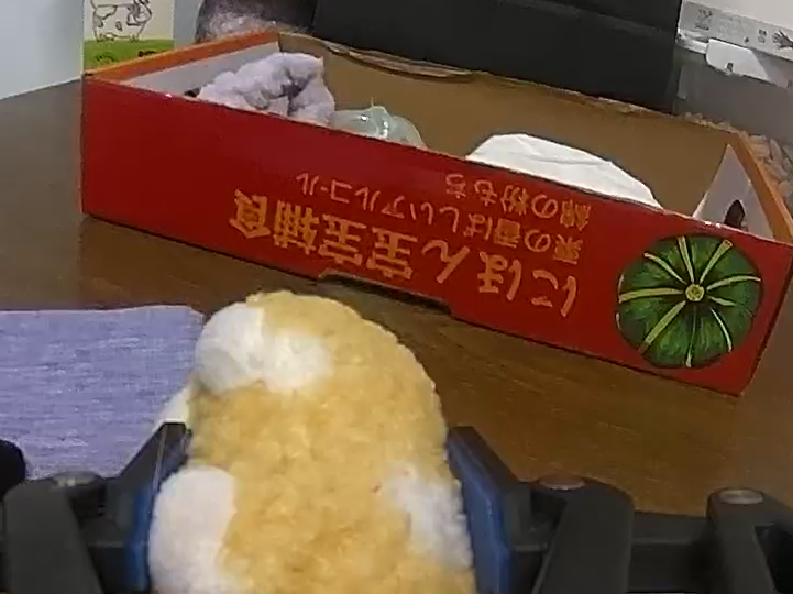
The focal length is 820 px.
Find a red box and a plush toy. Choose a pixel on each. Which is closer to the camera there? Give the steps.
Red box: at (674, 293), depth ≈ 30.5 cm
Plush toy: at (307, 531), depth ≈ 10.1 cm
Compare the depths: 10.1 < 30.5
Closer: plush toy
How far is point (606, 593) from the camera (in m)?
0.07
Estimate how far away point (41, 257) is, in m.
0.35
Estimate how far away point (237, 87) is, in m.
0.39
